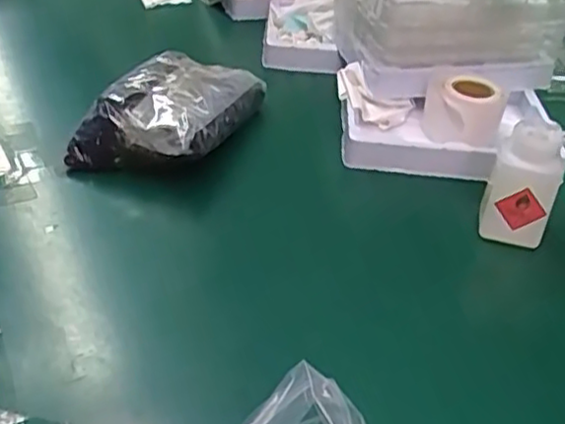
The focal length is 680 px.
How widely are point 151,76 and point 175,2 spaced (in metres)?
0.390

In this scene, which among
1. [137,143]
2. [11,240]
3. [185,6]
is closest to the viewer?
[11,240]

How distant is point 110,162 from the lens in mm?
648

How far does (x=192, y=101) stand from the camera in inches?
25.62

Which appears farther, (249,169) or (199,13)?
(199,13)

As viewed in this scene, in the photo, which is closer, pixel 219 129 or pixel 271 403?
pixel 271 403

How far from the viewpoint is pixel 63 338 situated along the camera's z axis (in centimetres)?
47.4

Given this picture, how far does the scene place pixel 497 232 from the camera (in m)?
0.597

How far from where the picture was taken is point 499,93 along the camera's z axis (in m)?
0.697

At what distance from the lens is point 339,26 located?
2.730ft

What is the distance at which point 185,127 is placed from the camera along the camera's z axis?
0.617 meters

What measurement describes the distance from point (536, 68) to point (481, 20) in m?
0.105

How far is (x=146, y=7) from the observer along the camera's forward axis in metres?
0.983

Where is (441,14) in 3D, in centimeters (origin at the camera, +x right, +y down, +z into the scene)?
(16.5, -20.5, 70.7)

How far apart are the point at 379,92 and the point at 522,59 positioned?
16.7cm

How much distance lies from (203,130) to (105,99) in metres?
0.100

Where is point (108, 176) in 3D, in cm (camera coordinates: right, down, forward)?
(-16.5, -3.4, 65.0)

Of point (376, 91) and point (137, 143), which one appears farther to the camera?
point (376, 91)

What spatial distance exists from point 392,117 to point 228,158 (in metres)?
0.192

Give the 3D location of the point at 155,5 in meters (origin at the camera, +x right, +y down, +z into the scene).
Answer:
(-0.187, -0.303, 1.001)

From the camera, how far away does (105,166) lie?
2.133 feet

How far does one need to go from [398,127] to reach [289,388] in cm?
45.3

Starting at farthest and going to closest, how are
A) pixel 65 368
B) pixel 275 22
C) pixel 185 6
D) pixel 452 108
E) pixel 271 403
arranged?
pixel 185 6 > pixel 275 22 > pixel 452 108 > pixel 65 368 > pixel 271 403
